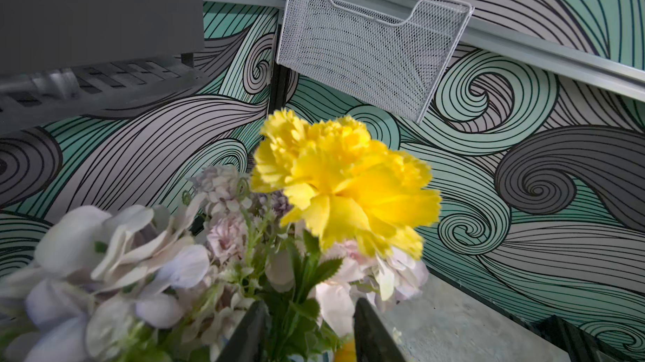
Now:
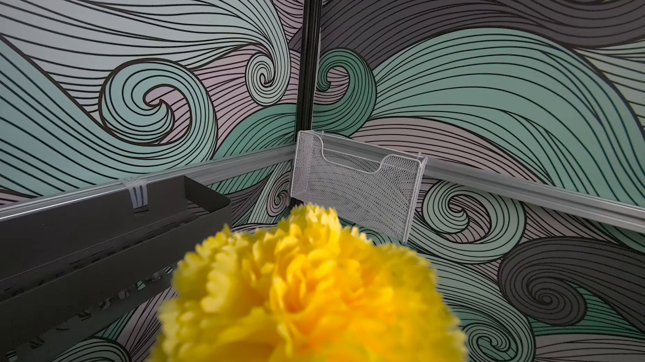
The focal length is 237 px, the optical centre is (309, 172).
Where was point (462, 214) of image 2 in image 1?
[483, 99]
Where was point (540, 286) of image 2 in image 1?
[537, 178]
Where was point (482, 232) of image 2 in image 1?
[498, 120]
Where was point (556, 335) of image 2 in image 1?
[532, 223]
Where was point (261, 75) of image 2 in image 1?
out of view
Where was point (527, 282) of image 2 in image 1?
[525, 174]
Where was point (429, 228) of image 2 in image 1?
[438, 115]
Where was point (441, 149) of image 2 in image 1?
[484, 7]
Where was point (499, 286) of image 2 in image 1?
[494, 179]
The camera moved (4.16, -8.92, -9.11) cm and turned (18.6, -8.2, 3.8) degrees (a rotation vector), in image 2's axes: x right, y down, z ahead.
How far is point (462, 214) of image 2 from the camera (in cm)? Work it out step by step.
Same point in image 1: (483, 99)
Lens distortion: small
Without the rotation = (483, 99) rotated by (-18.6, 8.2, -3.8) degrees = (526, 161)
Disparity in x = 526 - 462 = 64 px
Pixels from centre = 526 - 309 = 217 px
Depth = (focal length × move right - pixels from centre × move ahead) / disparity = (237 × 4.16 - 217 × (-9.11)) / 64 = (985.92 - (-1976.87)) / 64 = 2962.79 / 64 = 46.3 cm
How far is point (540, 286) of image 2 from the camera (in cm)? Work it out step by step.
Same point in image 1: (537, 178)
Lens distortion: small, but non-square pixels can throw off triangulation
Estimated depth ≈ 42.4 cm
